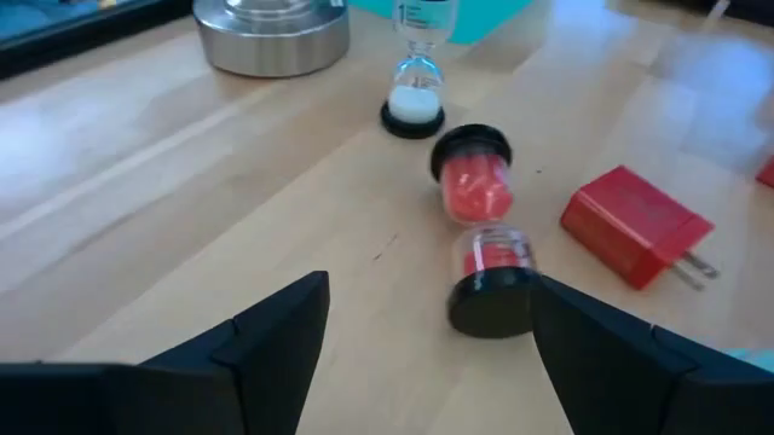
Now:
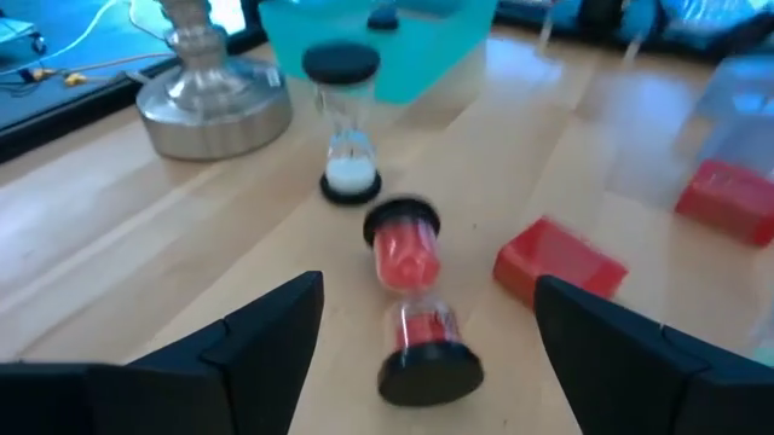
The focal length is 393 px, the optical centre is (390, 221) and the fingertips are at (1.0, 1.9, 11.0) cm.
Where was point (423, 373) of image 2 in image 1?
[495, 301]
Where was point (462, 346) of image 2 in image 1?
[536, 274]
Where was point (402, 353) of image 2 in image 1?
[476, 277]
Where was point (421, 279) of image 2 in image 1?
[492, 211]
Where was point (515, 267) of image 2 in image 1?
[590, 212]
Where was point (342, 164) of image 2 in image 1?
[407, 92]
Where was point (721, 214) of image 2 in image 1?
out of view
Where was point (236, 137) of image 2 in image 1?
[293, 57]
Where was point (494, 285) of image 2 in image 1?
[562, 230]
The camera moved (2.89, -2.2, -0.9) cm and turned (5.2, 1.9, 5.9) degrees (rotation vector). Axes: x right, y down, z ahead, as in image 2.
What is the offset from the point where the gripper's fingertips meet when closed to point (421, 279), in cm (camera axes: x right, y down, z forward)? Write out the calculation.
In image 1: (492, 211)
Lens distortion: small
With the camera's turn undone = (492, 211) rotated by (-5.2, -1.9, -5.9) degrees = (479, 237)
Shift in x = 479 - 421 = 58 px
Pixels from centre = 479 - 390 = 89 px
Depth = (focal length * move right - pixels from centre * move ahead) / shift = (393 * 2.89 - 89 * (-0.9)) / 58 = (1135.77 - (-80.1)) / 58 = 1215.87 / 58 = 21.0 cm
Right of the camera = (x - centre x) * depth / focal length = (421 - 390) * 21.0 / 393 = 1.7 cm
Down from the camera = (y - centre y) * depth / focal length = (279 - 221) * 21.0 / 393 = 3.1 cm
From the fingertips = (right, down, depth) - fingertips = (1.7, 3.1, 21.0) - (1.0, 1.9, 11.0) = (0.7, 1.2, 10.0) cm
If I closed now, would that point be between the fingertips? no
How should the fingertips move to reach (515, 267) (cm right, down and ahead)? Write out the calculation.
In image 1: (590, 212)
Lens distortion: small
With the camera's turn undone = (590, 212) rotated by (-5.2, -1.9, -5.9) degrees = (574, 228)
Shift in x = 574 - 515 = 59 px
Pixels from centre = 574 - 390 = 184 px
Depth = (focal length * move right - pixels from centre * move ahead) / shift = (393 * 2.89 - 184 * (-0.9)) / 59 = (1135.77 - (-165.6)) / 59 = 1301.37 / 59 = 22.1 cm
Right of the camera = (x - centre x) * depth / focal length = (515 - 390) * 22.1 / 393 = 7.0 cm
Down from the camera = (y - centre y) * depth / focal length = (267 - 221) * 22.1 / 393 = 2.6 cm
From the fingertips = (right, down, depth) - fingertips = (7.0, 2.6, 22.1) - (1.0, 1.9, 11.0) = (6.0, 0.7, 11.1) cm
If I closed now, would that point be between the fingertips? no
